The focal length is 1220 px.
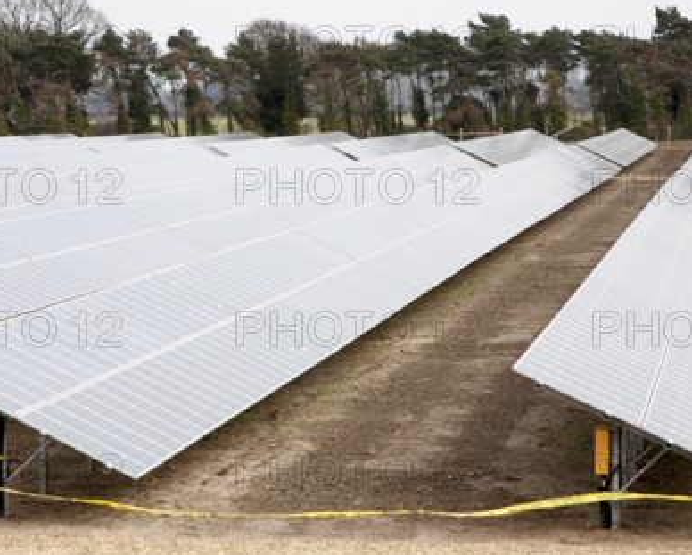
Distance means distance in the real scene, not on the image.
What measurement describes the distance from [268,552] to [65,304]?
613cm

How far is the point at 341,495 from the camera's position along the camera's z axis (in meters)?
14.5

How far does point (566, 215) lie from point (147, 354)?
2863cm

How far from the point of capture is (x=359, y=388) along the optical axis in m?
19.4

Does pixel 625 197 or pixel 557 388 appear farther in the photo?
pixel 625 197

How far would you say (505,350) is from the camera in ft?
70.6

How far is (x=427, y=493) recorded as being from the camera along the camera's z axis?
14.5 m

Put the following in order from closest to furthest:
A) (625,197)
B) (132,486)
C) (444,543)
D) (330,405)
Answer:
(444,543) < (132,486) < (330,405) < (625,197)

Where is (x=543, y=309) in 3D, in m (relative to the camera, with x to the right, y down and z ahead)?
(4.09, 0.67, 25.26)

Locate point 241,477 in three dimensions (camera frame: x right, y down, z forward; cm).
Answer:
(-130, 250, 1535)

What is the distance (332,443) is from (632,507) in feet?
15.0

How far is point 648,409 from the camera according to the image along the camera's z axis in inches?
522

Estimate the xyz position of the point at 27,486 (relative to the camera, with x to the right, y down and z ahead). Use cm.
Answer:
(-389, 256, 1517)

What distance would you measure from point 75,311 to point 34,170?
16610 millimetres

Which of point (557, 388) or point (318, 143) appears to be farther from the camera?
point (318, 143)

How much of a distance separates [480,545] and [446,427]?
4744 mm

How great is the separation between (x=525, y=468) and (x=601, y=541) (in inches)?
111

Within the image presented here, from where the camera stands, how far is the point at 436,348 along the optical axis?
21.9 meters

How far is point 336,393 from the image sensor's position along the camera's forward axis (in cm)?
1915

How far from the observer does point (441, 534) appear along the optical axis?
1305cm

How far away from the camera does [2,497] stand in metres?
14.1

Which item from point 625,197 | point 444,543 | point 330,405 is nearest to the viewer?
point 444,543
